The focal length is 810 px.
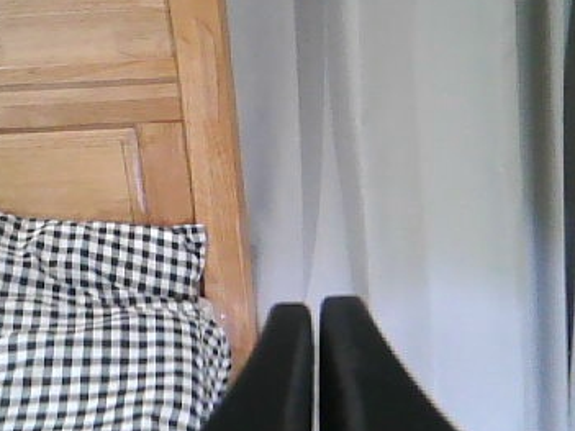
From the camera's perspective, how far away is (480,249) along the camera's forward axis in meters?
1.080

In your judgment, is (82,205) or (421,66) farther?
(82,205)

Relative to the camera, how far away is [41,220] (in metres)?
1.119

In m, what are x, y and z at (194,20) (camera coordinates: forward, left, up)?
(0.992, 0.115, 0.241)

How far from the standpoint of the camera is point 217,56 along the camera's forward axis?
87.9 cm

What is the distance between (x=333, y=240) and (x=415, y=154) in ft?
0.567

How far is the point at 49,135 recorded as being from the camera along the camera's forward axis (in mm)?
1083

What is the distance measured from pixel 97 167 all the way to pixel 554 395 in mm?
771

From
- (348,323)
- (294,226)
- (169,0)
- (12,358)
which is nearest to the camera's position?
(348,323)

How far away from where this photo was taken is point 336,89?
1018 millimetres

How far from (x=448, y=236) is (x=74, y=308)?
1.575 feet

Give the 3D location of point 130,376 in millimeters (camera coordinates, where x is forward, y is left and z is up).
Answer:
(904, 169, -173)

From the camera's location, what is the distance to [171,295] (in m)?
0.913

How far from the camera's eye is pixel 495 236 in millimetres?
1071

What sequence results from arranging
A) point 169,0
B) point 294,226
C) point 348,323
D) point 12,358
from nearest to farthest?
point 348,323 < point 12,358 < point 169,0 < point 294,226

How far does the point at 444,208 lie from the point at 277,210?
22.3 centimetres

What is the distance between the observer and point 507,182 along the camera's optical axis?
1.039 meters

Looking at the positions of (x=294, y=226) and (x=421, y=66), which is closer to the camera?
(x=421, y=66)

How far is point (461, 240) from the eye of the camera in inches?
42.27

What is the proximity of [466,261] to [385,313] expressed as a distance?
130 mm

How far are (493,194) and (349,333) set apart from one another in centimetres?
100.5

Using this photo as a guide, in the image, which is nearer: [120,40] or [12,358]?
[12,358]

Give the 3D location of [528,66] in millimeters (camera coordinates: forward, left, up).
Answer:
(1058, -320, 197)
